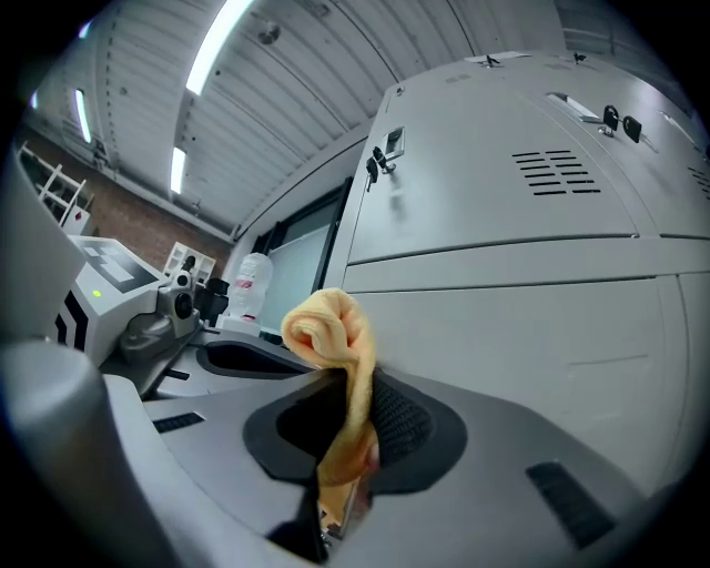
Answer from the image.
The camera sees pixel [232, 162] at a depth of 205 centimetres.
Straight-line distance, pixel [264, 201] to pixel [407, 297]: 371 centimetres.
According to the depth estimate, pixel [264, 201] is 286 centimetres from the camera.
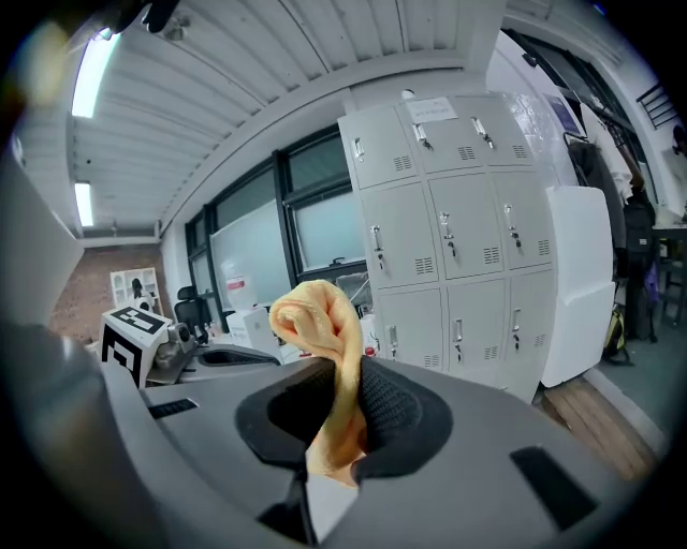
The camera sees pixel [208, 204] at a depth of 232 centimetres.
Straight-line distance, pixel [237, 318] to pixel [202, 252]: 221 centimetres.
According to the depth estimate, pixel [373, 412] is 8 centimetres from the camera.
